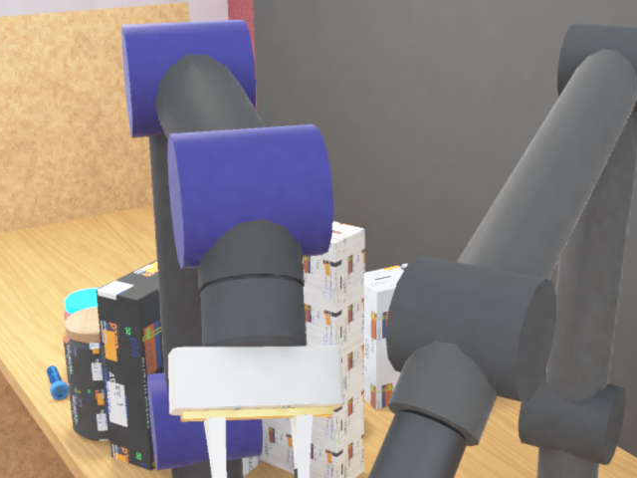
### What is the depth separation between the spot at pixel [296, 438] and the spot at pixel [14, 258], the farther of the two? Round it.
1.2 metres

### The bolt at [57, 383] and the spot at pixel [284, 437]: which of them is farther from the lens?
the bolt at [57, 383]

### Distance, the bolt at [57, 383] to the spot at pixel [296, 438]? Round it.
0.8 metres

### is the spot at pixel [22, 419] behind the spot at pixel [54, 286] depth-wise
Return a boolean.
true

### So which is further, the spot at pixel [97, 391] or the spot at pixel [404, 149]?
the spot at pixel [404, 149]

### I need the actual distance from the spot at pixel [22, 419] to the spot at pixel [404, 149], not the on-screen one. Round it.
1.0 metres

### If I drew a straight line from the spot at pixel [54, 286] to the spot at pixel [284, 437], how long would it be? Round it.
0.7 metres

